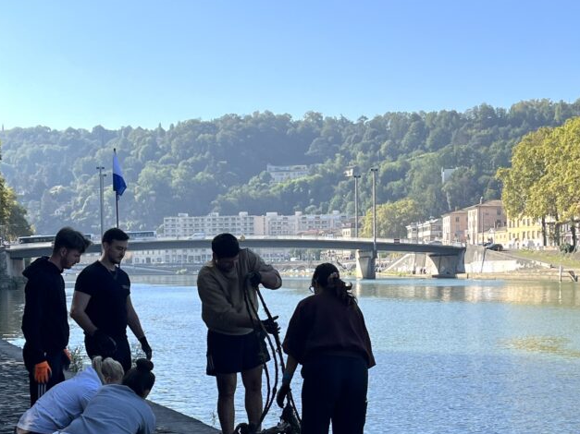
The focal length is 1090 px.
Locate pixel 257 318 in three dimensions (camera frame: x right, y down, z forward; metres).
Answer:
(-0.26, 0.82, 8.78)

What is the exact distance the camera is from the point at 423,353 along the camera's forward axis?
26638 millimetres

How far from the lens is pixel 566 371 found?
72.1 ft

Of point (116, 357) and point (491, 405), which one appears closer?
point (116, 357)

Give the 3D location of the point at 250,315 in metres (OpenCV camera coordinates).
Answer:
(-0.32, 0.79, 8.67)

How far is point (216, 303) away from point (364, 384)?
1572 millimetres

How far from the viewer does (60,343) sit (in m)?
8.35

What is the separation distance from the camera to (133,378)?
7182 millimetres

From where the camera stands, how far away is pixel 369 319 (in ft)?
139

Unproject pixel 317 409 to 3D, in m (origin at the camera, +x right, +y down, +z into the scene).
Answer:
(0.19, 1.34, 7.47)

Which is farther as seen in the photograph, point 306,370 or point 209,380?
point 209,380

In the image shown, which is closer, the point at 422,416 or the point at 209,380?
the point at 422,416

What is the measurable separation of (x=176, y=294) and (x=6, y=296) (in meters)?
15.4

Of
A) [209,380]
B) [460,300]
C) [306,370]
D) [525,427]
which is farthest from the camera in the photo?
[460,300]

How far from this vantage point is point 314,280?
748 cm

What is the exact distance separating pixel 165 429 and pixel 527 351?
1700cm

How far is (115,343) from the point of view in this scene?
863 centimetres

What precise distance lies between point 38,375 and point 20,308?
41.0 m

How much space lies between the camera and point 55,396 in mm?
7324

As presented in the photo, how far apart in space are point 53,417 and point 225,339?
6.41ft

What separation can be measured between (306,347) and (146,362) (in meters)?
1.13

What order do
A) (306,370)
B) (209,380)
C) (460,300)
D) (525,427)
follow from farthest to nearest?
(460,300)
(209,380)
(525,427)
(306,370)

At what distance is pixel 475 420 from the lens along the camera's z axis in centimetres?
1519
